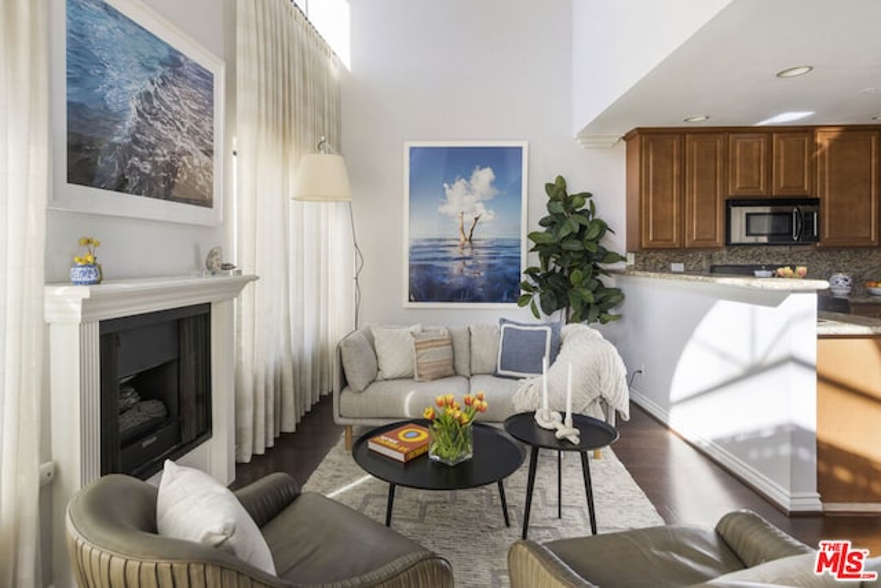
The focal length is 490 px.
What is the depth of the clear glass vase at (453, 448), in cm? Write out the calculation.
Edge pixels: (428, 450), (473, 450)
True size ≈ 20.2 cm
Size in the image = 473 − 428 = 45 px
Distance = focal length × true size ÷ size in the image = 490 × 20.2 ÷ 45 = 220.0 cm
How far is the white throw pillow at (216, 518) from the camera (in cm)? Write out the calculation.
Edge pixels: (156, 515), (273, 558)
True size ≈ 29.5 cm
Size in the image = √((273 − 156)² + (558 − 515)²) = 125 px
Distance = focal length × true size ÷ size in the image = 490 × 29.5 ÷ 125 = 115.6 cm
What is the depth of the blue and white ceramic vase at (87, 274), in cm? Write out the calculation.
Edge pixels: (69, 274), (101, 274)
True size ≈ 11.6 cm
Size in the image = 101 − 69 = 32 px
Distance = focal length × true size ÷ size in the image = 490 × 11.6 ÷ 32 = 177.6 cm
